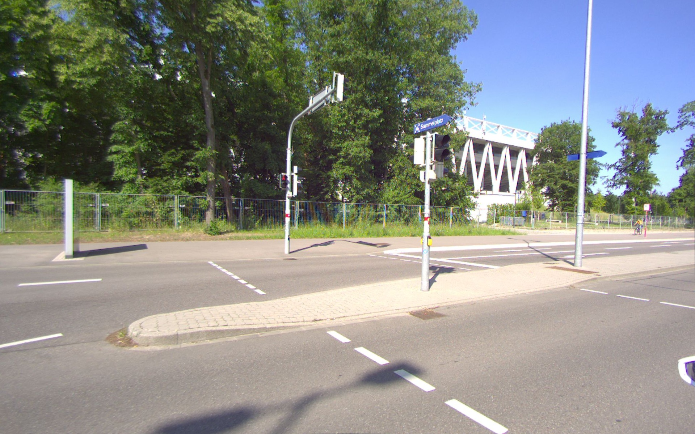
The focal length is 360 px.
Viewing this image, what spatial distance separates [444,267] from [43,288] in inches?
375

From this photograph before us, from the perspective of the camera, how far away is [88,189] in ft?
62.9

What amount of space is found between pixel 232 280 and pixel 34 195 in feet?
62.2

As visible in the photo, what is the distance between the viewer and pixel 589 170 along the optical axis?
73228 millimetres

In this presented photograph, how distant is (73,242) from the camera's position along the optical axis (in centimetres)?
1372

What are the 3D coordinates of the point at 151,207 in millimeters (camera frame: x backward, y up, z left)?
(-20252, 650, 11286)

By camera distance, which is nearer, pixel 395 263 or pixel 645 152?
pixel 395 263

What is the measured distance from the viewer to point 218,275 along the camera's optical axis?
8.74m

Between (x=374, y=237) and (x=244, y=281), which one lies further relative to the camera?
(x=374, y=237)

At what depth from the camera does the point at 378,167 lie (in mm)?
31984

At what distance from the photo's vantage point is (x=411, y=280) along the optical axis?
821cm

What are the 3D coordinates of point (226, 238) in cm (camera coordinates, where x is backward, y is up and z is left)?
(-1699, -87, 590)

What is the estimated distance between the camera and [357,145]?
81.5 ft

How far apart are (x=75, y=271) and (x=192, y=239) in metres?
7.33

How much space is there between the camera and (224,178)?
74.1 feet

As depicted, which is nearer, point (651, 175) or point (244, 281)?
point (244, 281)

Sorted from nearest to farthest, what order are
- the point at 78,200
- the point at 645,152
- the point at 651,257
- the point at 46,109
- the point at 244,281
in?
the point at 244,281 → the point at 651,257 → the point at 46,109 → the point at 78,200 → the point at 645,152

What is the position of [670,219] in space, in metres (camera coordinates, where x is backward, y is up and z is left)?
(-60.30, 0.01, -54.26)

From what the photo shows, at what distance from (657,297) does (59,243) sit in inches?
724

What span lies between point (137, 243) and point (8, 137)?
1296cm

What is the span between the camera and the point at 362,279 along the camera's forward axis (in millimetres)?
8352

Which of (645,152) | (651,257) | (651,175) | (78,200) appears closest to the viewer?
(651,257)

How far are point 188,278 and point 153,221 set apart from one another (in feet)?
44.3
